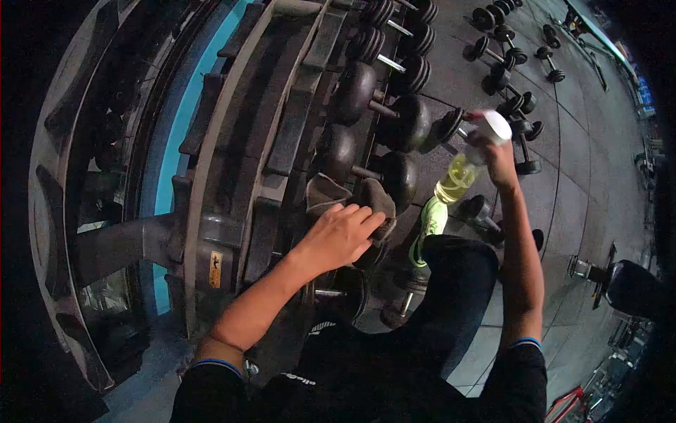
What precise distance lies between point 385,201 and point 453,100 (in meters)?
0.842

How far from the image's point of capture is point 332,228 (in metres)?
0.331

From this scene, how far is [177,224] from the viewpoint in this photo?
32.2 centimetres

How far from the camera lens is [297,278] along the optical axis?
1.036ft

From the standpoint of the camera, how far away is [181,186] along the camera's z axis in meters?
0.310

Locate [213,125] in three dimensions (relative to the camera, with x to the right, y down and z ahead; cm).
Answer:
(-21.4, -15.4, 30.6)

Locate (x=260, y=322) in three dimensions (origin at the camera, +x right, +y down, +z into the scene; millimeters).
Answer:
(-127, 172, 307)

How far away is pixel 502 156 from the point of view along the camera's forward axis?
263 millimetres

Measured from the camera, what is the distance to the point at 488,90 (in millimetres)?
778

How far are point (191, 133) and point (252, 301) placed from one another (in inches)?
12.40

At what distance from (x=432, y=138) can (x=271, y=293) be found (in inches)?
33.57

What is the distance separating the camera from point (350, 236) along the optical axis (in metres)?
0.325

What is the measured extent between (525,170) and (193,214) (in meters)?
1.260

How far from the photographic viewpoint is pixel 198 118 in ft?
1.029

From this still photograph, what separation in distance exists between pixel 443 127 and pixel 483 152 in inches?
24.31

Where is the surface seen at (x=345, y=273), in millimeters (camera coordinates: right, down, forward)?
(24, 200, 741)

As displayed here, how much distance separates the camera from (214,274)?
15.20 inches

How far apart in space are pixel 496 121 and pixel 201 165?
1.609 ft
